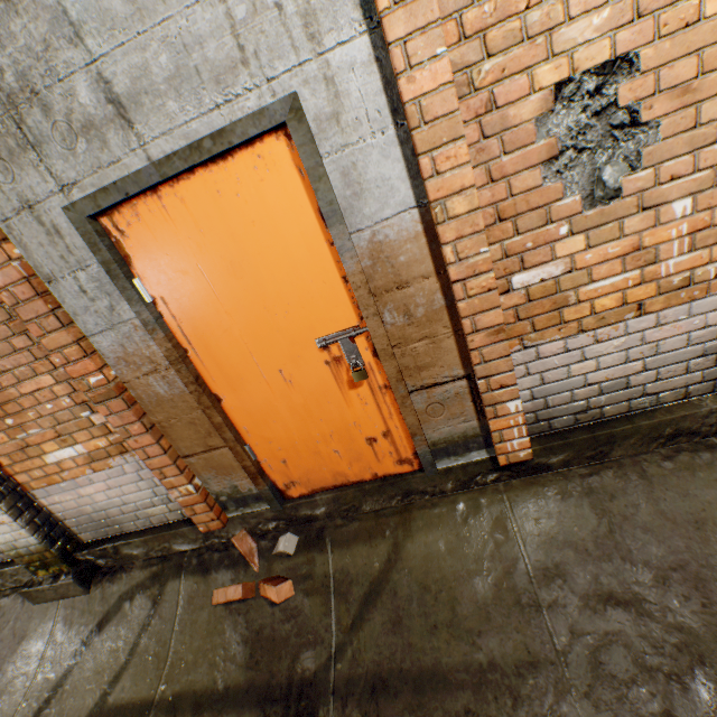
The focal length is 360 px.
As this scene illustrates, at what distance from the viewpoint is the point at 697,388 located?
2113 millimetres

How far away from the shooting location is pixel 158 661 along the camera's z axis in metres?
2.51

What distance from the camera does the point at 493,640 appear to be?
6.38 ft

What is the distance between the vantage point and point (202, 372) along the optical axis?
218 centimetres

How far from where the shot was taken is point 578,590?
6.43ft

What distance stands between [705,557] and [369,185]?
8.33 feet

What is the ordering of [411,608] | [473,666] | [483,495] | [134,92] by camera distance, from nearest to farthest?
1. [134,92]
2. [473,666]
3. [411,608]
4. [483,495]

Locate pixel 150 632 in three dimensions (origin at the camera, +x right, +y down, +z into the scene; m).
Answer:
(-1.54, 2.03, 2.66)

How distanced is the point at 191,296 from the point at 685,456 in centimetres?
298

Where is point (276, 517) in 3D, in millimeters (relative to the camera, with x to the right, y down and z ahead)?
(-622, 1198, 2709)

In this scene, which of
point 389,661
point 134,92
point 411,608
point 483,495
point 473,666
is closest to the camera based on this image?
point 134,92

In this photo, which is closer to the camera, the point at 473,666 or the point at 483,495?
the point at 473,666

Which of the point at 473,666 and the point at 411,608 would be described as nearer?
the point at 473,666

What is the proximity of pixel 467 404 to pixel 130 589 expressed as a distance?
10.0 ft

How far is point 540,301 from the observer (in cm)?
192

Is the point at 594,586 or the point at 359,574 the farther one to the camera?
the point at 359,574

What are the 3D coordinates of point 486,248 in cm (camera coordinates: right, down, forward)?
(59, -51, 165)

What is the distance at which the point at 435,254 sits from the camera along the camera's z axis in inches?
69.1

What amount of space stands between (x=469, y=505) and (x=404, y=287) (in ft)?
4.99

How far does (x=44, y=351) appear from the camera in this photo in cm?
224

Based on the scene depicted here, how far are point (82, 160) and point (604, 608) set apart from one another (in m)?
3.39

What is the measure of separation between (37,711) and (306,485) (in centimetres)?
250

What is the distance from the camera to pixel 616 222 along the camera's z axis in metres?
1.72
